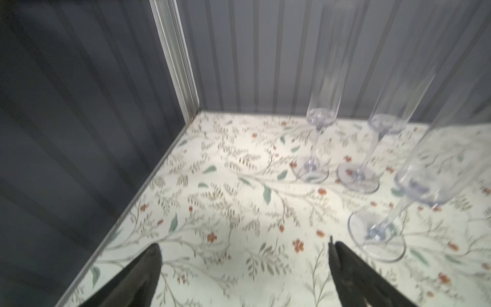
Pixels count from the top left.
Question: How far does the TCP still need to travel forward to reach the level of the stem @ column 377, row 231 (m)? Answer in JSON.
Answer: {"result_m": 0.11}

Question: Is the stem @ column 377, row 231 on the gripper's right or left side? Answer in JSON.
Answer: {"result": "right"}

